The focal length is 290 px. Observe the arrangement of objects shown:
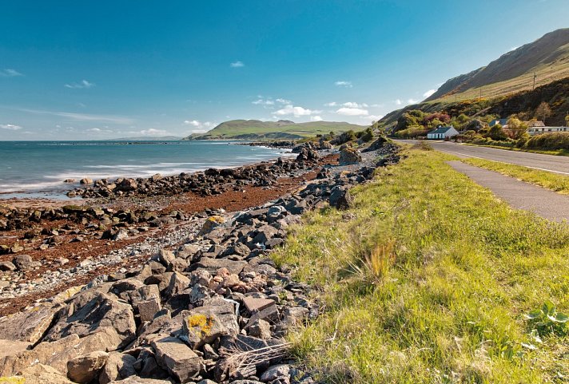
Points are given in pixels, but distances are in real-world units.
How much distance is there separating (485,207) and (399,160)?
18289 mm

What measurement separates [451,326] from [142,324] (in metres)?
4.02

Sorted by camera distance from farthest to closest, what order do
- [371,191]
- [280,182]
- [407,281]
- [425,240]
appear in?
[280,182], [371,191], [425,240], [407,281]

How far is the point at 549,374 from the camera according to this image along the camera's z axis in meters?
2.49

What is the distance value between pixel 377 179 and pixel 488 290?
12003 mm

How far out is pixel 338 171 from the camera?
32.2m

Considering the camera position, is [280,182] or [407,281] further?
[280,182]

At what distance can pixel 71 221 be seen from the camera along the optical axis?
53.7 ft

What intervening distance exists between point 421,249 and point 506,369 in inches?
122

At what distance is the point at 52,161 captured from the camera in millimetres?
55906

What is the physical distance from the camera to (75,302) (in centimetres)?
511

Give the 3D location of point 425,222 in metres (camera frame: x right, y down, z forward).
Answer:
(3.40, 0.73, 7.00)

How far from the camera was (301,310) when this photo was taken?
161 inches

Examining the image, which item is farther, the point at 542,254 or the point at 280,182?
the point at 280,182

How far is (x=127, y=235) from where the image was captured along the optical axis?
13641 mm

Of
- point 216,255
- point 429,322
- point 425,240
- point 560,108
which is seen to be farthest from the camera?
point 560,108

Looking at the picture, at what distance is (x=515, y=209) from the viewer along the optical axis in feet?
25.6

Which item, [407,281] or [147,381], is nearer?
[147,381]

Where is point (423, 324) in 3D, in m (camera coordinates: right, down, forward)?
(1.58, 1.50, 3.28)

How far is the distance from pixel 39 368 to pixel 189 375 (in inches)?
55.0

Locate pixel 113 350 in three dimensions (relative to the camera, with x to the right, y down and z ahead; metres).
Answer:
(-2.16, 2.00, 3.66)

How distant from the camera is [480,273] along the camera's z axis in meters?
4.50

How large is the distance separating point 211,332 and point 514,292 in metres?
3.99
